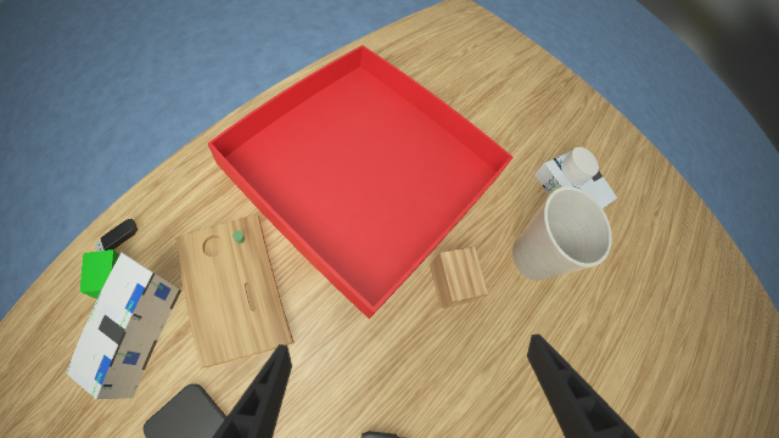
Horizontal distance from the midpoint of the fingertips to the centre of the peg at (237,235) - 16.1 cm
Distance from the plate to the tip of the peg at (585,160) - 2.4 cm
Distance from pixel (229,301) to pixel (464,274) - 20.1 cm
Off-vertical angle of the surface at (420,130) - 90°
